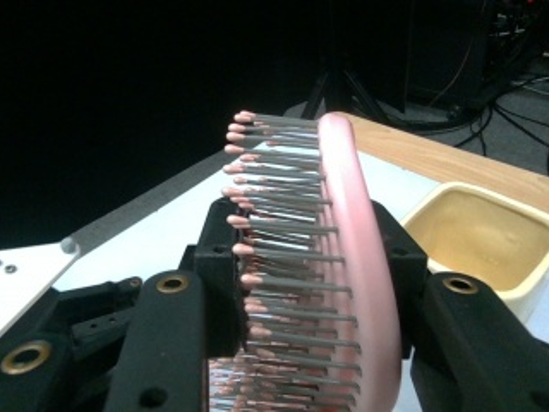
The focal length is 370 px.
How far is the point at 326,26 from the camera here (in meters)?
1.37

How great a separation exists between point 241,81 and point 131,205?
2.043 feet

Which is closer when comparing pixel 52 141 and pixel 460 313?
pixel 460 313

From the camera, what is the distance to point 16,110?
96.5 centimetres

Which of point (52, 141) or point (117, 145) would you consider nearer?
point (52, 141)

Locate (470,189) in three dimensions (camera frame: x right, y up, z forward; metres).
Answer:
(0.137, 0.011, 0.266)

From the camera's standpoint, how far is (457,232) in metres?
0.29

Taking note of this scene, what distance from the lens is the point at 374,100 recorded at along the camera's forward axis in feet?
4.91

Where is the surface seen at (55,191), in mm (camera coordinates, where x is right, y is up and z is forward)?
(-692, 46, 1143)

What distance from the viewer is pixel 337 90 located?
1.51 m

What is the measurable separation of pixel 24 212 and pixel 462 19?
155.4 cm

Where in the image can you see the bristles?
[280,232]

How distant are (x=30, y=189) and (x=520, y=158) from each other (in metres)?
1.63

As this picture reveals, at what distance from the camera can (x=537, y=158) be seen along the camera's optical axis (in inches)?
52.60

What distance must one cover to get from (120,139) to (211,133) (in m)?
0.35

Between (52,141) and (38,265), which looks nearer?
(38,265)

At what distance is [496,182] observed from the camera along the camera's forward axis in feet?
1.46

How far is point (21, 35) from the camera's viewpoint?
90.0cm
